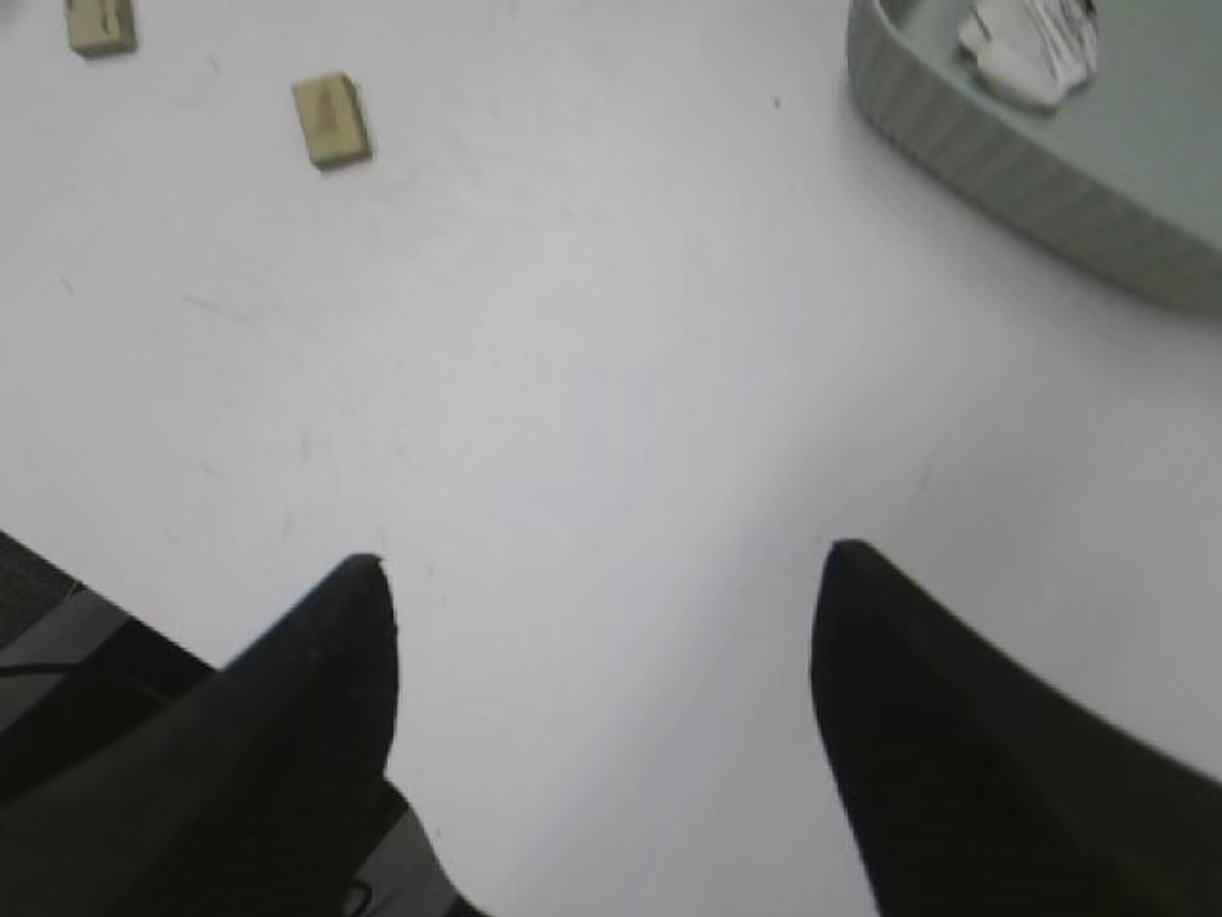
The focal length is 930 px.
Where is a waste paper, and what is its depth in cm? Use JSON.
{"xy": [1033, 50], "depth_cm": 33.7}
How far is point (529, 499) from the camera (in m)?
0.361
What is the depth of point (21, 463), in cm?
37.5
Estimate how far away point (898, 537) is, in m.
0.352
